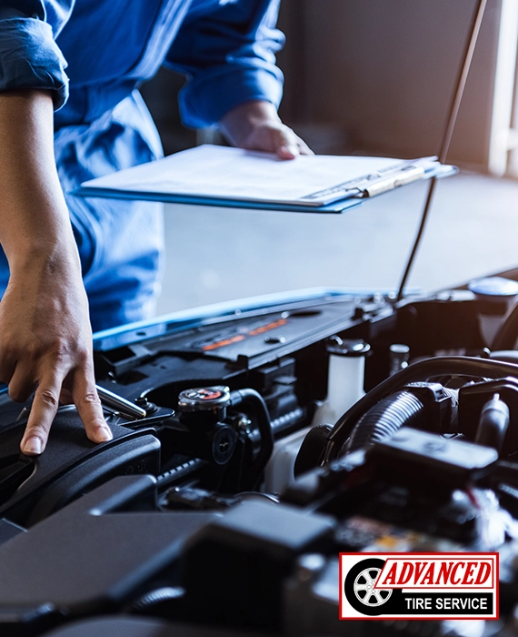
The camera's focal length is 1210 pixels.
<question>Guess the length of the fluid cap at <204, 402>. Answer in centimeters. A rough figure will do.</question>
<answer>~5 cm</answer>
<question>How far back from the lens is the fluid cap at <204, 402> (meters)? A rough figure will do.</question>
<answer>~1.07 m</answer>
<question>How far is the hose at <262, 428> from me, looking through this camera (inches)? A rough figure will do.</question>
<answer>~45 in</answer>
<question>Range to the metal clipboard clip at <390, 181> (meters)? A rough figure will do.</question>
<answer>~1.19 m</answer>
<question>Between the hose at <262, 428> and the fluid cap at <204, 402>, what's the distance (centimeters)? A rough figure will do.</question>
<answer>~9 cm</answer>
